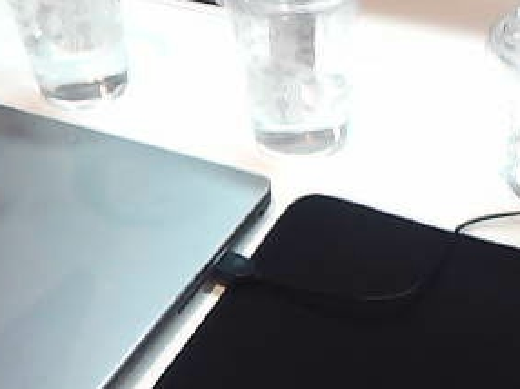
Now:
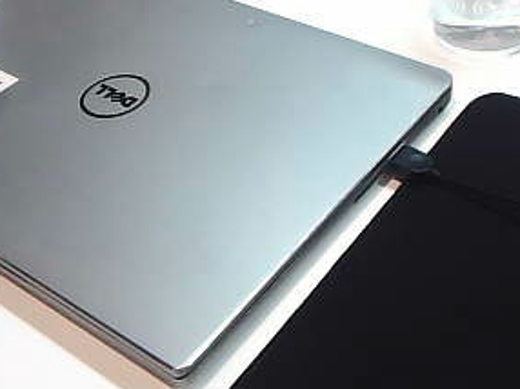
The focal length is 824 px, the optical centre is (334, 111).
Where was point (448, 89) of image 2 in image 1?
[267, 194]
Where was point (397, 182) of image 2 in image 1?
[221, 288]
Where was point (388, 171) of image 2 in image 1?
[211, 278]
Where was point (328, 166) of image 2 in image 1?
[151, 279]
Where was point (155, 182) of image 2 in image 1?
out of view
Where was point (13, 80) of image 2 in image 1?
out of view
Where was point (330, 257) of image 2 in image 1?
[155, 371]
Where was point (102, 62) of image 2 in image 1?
out of view
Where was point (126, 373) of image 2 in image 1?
out of view
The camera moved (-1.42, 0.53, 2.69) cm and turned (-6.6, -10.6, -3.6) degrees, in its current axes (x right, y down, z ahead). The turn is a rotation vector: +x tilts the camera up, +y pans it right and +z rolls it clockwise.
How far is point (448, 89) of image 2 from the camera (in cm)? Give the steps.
In image 1: (267, 194)
Lens distortion: small
With the camera's turn undone = (267, 194) rotated by (6.6, 10.6, 3.6) degrees = (418, 99)
Shift in x = 418 − 448 = -30 px
Pixels from centre = 418 − 334 = 84 px
Depth = (focal length × move right − pixels from centre × move ahead) ÷ shift = (824 × (-1.42) − 84 × 2.69) ÷ (-30) = (-1170.08 − 225.96) ÷ (-30) = -1396.04 ÷ (-30) = 46.5 cm
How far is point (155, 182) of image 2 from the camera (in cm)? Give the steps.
In image 1: out of view, so can't triangulate
Depth ≈ 42.1 cm
